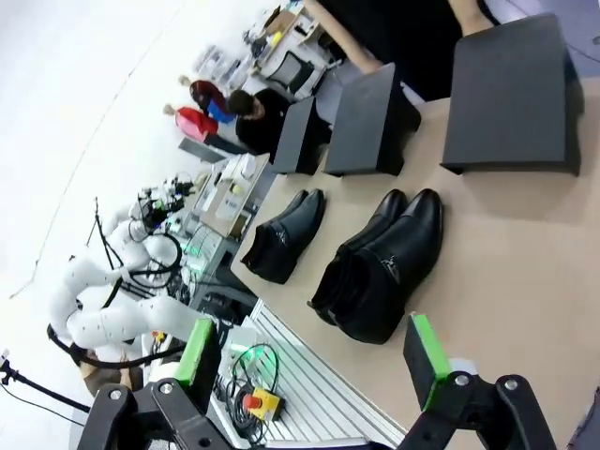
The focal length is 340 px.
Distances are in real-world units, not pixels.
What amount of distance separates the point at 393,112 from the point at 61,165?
498.9 cm

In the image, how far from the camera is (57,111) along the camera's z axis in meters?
3.77

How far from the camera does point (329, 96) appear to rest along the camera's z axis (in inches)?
146.88

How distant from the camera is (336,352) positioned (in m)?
0.59

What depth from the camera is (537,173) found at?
1.309 ft

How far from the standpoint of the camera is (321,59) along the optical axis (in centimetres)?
410.8

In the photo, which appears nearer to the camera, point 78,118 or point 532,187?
point 532,187

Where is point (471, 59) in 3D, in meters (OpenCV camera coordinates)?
(0.281, -0.283, 0.460)

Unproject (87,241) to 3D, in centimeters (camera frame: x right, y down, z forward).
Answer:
(-316.7, 14.6, 436.8)

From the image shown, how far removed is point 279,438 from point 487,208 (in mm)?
752

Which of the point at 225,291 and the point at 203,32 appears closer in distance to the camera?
the point at 225,291

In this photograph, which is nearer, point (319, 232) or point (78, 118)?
point (319, 232)

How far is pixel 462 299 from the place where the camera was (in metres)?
0.43

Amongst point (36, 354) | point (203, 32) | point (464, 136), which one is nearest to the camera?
point (464, 136)

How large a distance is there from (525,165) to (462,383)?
410 mm

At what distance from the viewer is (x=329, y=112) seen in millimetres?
3524

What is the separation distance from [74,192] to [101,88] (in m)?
1.56

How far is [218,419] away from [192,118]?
174.95 inches

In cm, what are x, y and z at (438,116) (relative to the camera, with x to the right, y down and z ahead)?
(28.9, -24.1, 64.6)

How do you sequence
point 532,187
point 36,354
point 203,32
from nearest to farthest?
point 532,187 → point 36,354 → point 203,32

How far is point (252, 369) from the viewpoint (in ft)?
3.43

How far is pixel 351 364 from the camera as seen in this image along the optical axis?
1.785 ft

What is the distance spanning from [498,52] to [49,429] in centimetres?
435.5
